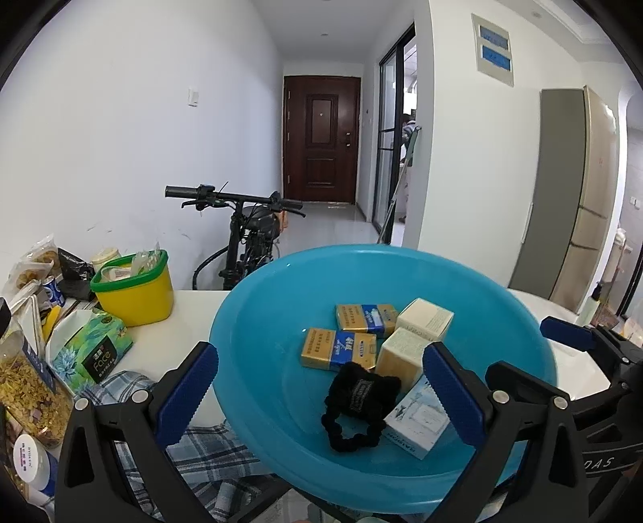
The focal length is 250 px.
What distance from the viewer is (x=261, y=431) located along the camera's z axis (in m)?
0.118

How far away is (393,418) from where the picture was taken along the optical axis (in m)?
0.195

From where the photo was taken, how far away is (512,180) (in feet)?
4.016

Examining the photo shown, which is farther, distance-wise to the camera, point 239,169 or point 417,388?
point 239,169

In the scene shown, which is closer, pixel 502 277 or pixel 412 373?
pixel 412 373

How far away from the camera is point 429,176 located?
1286mm

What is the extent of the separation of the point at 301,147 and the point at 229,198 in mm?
3343

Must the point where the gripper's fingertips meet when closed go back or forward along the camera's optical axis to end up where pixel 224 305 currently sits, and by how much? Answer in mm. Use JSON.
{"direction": "forward", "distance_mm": 97}

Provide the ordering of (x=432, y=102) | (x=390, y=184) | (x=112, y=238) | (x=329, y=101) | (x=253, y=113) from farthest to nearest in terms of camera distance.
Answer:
(x=329, y=101), (x=390, y=184), (x=253, y=113), (x=432, y=102), (x=112, y=238)

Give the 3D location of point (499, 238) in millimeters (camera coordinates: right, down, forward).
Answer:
(1292, -240, 1433)

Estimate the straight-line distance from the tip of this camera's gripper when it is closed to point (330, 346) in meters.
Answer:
0.167

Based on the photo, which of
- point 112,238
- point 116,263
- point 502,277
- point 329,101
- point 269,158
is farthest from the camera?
point 329,101

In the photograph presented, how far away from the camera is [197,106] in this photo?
36.40 inches

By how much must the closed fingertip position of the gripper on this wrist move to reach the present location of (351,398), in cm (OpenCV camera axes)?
(3.0, 8.3, 7.9)

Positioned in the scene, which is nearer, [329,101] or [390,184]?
[390,184]

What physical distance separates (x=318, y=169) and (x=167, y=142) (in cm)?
322.7

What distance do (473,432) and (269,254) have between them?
145.8 centimetres

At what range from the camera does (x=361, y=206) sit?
3.699 metres

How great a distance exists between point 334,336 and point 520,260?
6.335 ft

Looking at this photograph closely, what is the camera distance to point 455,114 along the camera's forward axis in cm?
108.0

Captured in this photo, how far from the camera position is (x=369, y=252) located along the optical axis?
36.5 centimetres

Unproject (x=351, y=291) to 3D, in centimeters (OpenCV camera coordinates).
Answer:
(4.5, 2.9, 36.3)

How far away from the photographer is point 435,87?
1.012 meters

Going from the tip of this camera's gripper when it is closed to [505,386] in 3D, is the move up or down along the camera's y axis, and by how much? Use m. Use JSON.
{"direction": "down", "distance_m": 0.027}

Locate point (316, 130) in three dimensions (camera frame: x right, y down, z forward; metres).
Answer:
(-0.070, -2.215, 3.437)

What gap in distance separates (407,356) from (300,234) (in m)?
2.714

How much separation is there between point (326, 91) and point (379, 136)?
1394 millimetres
